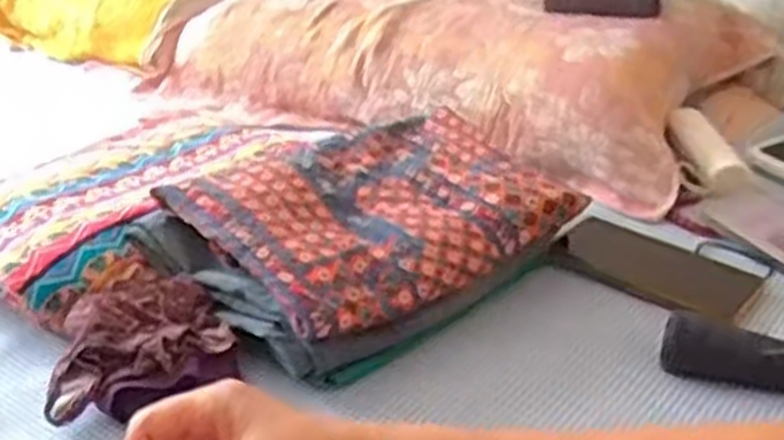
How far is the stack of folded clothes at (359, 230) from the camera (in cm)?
77.2
